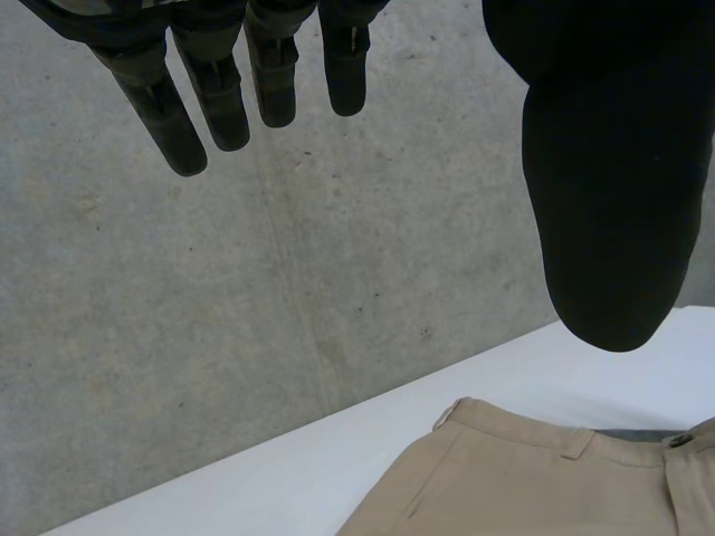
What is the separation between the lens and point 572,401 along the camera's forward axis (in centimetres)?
60.8

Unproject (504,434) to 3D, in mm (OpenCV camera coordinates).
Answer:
(150, 168, 449)

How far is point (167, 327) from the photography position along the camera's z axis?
635 mm

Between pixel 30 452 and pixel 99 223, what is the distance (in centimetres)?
31.6

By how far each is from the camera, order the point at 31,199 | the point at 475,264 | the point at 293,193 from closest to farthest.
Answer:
the point at 31,199, the point at 293,193, the point at 475,264

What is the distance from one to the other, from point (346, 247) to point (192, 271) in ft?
0.812

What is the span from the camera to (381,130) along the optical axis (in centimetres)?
76.5

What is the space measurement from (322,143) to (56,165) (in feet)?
1.247

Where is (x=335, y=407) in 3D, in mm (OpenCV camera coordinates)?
(-38, 226, 731)

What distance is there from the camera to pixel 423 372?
794 mm

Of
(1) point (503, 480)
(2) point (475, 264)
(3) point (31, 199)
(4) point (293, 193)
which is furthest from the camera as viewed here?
(2) point (475, 264)

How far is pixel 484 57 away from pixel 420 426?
0.694m

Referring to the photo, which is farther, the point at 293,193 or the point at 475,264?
the point at 475,264

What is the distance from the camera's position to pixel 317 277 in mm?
722

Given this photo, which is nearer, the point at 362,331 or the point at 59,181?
the point at 59,181

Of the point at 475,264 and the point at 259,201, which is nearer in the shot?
the point at 259,201

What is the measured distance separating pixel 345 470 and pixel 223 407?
0.702ft

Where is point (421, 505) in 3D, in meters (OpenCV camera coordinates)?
(0.058, 0.215, 0.401)

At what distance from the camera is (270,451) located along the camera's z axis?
65.3 centimetres

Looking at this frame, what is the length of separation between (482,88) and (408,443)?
2.178ft

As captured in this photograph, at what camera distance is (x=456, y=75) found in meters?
0.825

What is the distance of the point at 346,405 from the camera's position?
737 mm

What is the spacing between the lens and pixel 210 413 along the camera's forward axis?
2.156 ft
